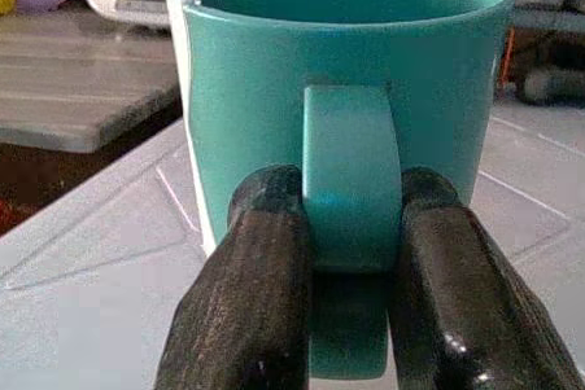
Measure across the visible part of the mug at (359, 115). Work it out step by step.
Actual size ≈ 7.3 cm
Endpoints: (182, 94), (484, 131)
Size in pixels = √((484 − 182)² + (131 − 94)²) = 304 px
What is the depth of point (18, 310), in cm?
21.9
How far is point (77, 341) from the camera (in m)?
0.204
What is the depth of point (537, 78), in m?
0.536
